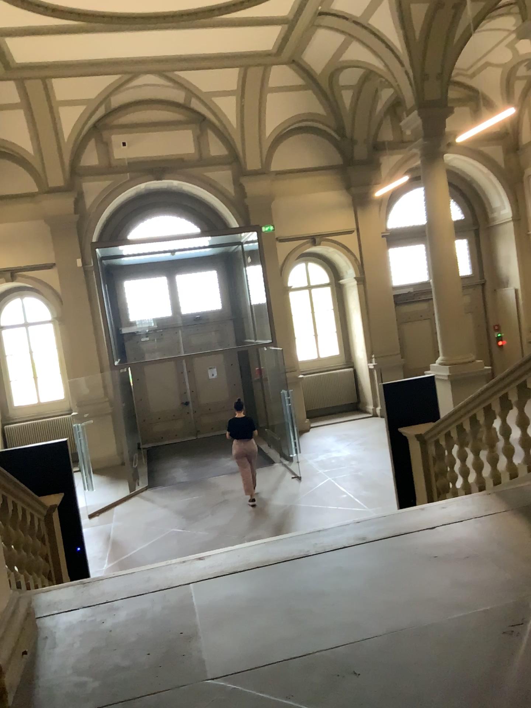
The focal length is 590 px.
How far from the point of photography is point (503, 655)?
2.43 meters

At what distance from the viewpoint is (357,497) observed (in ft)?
16.3

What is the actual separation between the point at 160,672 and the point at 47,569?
1.96 m

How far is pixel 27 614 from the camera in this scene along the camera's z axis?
3.05 meters

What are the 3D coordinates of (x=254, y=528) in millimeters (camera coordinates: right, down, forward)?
(-98, 1428, 4777)

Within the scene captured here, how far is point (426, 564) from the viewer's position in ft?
10.9

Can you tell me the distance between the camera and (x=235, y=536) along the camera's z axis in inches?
186

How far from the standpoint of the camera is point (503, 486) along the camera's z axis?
169 inches

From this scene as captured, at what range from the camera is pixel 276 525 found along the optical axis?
187 inches

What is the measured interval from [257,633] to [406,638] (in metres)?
0.71

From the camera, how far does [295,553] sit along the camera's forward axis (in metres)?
3.72

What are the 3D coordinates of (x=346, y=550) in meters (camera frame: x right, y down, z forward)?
(0.49, 1.24, 3.69)

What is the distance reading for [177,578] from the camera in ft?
11.8

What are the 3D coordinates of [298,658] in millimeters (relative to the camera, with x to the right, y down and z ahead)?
(141, 1348, 2596)
